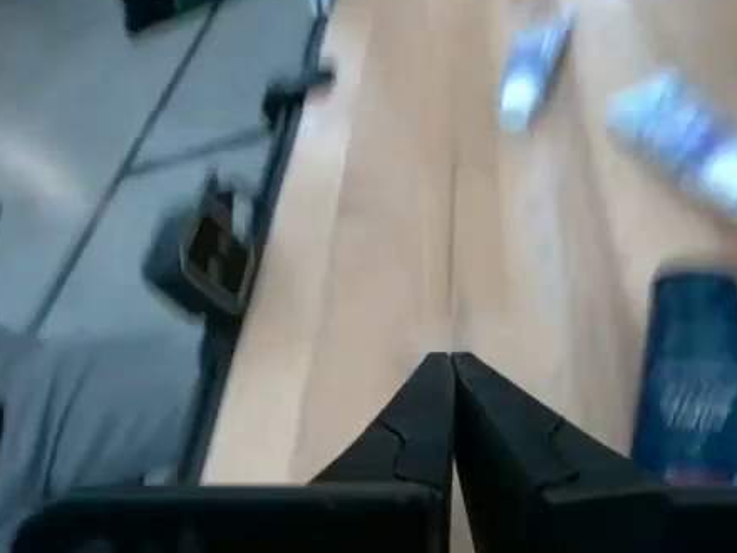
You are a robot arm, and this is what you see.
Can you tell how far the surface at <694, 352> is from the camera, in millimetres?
Looks like 158 millimetres.
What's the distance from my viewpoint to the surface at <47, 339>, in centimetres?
68.8 centimetres.
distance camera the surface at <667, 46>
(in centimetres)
I'd estimate 27.8 centimetres.
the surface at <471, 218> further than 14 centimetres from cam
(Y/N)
Y
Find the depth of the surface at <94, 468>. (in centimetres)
Estimated at 61.5 centimetres.
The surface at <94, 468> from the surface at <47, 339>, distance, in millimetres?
I get 180 millimetres.
